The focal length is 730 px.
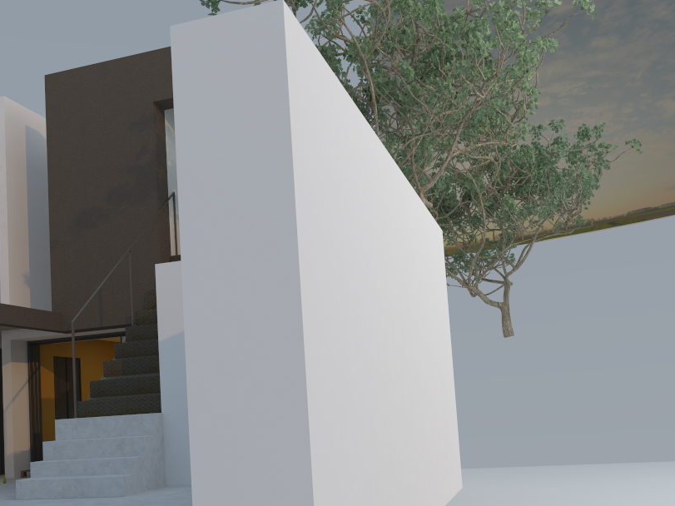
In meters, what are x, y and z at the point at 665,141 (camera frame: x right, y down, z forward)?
(7.93, -2.67, 18.41)

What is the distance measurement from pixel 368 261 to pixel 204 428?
4.70 feet

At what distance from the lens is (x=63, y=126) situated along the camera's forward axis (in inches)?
423

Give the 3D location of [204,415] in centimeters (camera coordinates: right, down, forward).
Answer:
(-51, 62, 274)

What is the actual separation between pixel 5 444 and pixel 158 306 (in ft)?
16.1

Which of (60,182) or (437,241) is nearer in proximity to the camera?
(437,241)

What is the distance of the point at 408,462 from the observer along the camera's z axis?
424cm

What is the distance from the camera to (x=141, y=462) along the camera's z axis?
6.69 metres

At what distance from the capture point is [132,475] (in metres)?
6.51

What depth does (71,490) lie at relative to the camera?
21.3 ft

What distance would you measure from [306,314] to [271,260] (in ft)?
0.79

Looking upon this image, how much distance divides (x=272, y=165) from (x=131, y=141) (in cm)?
807

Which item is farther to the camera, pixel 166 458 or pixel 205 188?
pixel 166 458

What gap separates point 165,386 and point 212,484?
4.75m

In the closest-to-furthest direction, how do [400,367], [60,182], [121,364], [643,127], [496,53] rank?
[400,367] → [121,364] → [60,182] → [643,127] → [496,53]

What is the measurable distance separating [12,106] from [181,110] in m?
9.93

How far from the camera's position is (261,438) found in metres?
2.66

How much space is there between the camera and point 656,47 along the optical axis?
62.0 feet

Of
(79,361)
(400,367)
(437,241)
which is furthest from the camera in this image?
(79,361)

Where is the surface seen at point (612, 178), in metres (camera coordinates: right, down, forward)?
(6.94, -1.85, 19.08)

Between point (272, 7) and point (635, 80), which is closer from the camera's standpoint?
point (272, 7)

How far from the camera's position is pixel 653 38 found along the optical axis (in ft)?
62.2

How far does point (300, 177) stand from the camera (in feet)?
9.44
